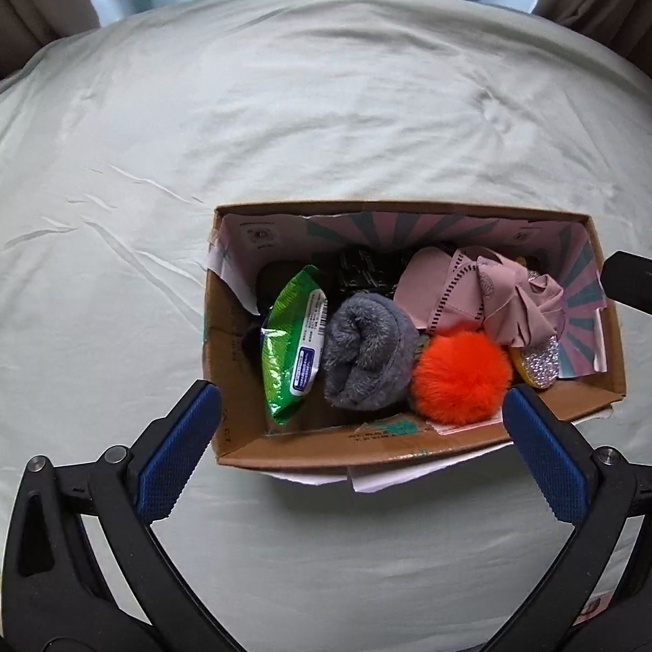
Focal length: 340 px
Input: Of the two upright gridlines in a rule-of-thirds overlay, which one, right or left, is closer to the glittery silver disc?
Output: right
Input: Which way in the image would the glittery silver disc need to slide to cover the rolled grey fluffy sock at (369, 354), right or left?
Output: left
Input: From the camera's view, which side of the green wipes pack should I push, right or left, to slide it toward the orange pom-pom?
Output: left
